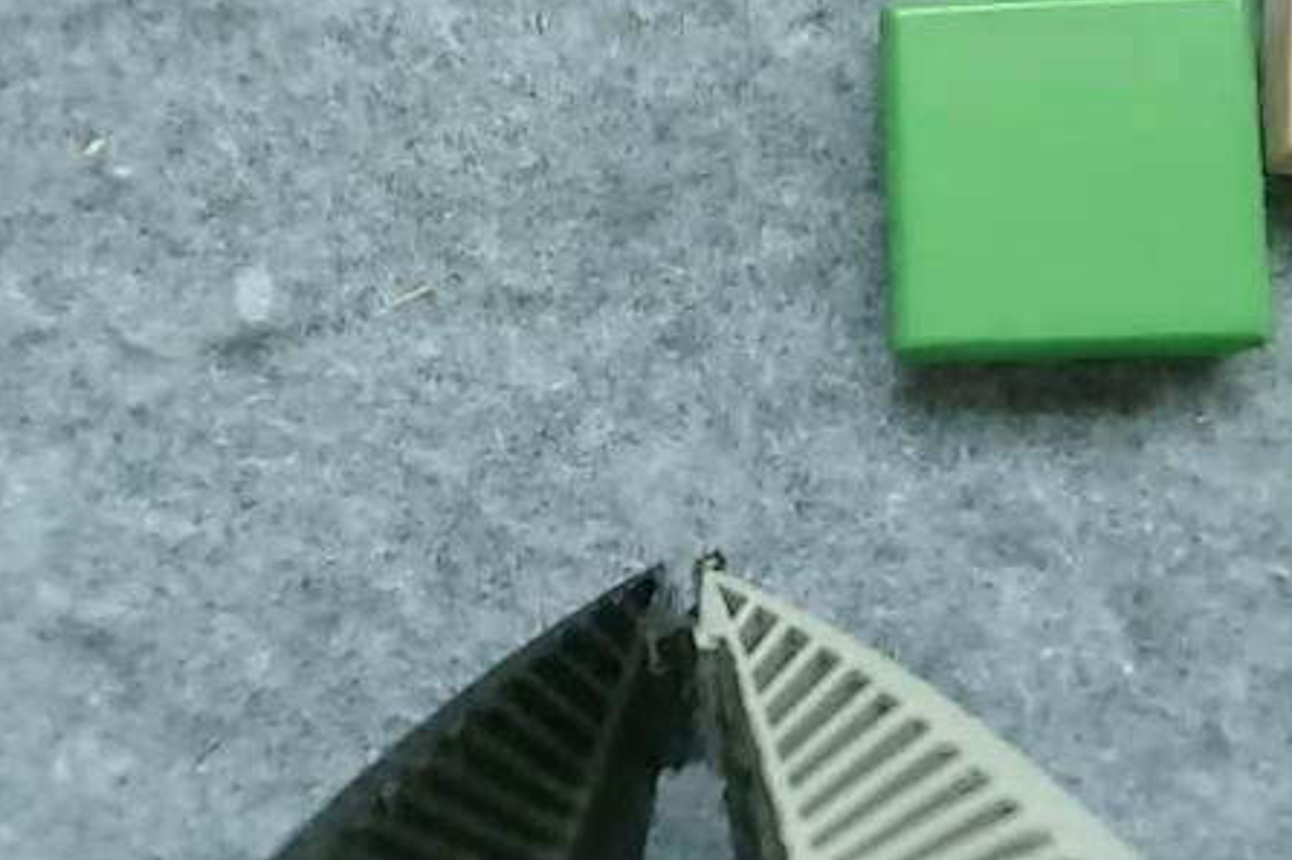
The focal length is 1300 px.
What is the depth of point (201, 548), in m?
0.138
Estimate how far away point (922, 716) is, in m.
0.101
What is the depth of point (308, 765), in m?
0.136
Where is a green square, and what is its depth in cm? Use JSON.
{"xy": [1073, 175], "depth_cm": 12.4}
